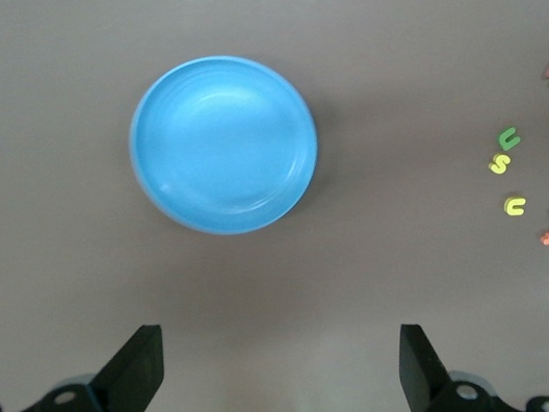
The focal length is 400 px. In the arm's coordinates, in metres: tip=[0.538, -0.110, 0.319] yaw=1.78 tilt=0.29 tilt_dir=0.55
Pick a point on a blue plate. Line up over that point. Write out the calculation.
Blue plate: at (223, 135)
Going straight down, the gripper lands at: (270, 140)
Gap right in the picture ≈ -0.052 m
Gap up in the picture ≈ 0.008 m
Picture right, in the arm's axes = (cos(yaw), sin(yaw)) = (cos(1.78), sin(1.78)) = (-0.208, 0.978)
Picture up, in the arm's axes = (-sin(yaw), cos(yaw)) = (-0.978, -0.208)
Move = gap right × picture right + gap up × picture up = -0.052 × (-0.208, 0.978) + 0.008 × (-0.978, -0.208) = (0.003, -0.053) m
New position = tip + move = (0.538, -0.110) + (0.003, -0.053) = (0.541, -0.163) m
Length of the move = √(0.003² + (-0.053)²) = 0.053 m
Already lined up (within 0.02 m)? 0.053 ≥ 0.02, so no
